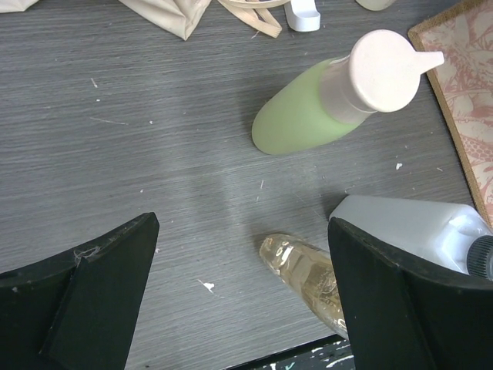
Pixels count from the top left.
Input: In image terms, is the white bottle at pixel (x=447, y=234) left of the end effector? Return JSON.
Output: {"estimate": false}
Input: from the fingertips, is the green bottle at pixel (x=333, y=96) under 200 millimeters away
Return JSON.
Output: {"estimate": true}
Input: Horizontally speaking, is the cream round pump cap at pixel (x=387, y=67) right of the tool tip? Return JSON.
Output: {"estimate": true}
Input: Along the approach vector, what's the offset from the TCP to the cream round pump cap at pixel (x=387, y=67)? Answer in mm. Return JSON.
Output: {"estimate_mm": 83}
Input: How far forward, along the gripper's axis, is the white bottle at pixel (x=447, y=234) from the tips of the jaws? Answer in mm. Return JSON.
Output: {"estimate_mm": 28}
